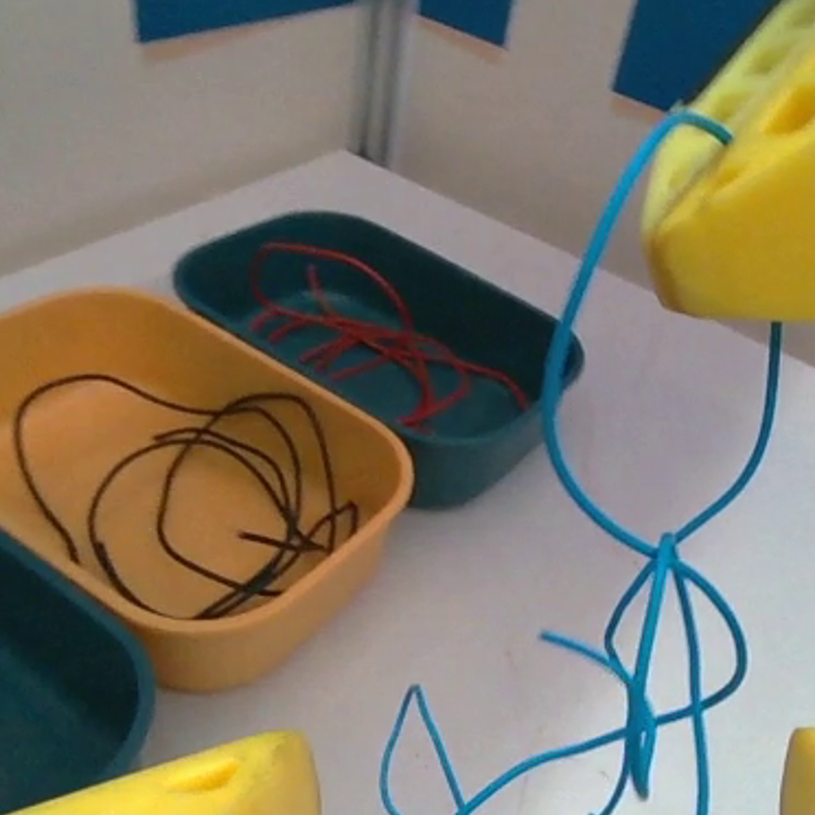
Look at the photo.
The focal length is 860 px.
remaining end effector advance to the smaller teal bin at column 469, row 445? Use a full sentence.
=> Only counting the approach direction, the smaller teal bin at column 469, row 445 is forward of the fingertip plane by 34.2 centimeters.
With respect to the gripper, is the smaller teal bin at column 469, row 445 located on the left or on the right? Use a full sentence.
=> The side of the gripper that the smaller teal bin at column 469, row 445 is on is the left.
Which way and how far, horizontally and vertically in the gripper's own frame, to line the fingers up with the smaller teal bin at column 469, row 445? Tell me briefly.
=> Move the gripper 3.9 centimeters left and 12.1 centimeters down.
